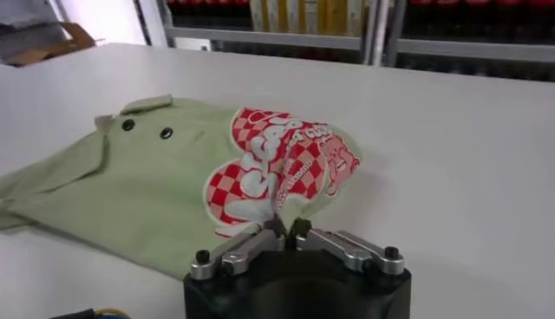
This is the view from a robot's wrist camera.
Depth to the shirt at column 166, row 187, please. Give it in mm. 276 millimeters
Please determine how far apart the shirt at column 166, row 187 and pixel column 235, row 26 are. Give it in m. 1.033 meters
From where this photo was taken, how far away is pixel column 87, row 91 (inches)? 20.8 inches
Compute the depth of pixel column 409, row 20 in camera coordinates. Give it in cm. 86.0 centimeters
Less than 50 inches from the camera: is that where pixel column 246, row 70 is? yes
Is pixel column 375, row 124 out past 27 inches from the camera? no
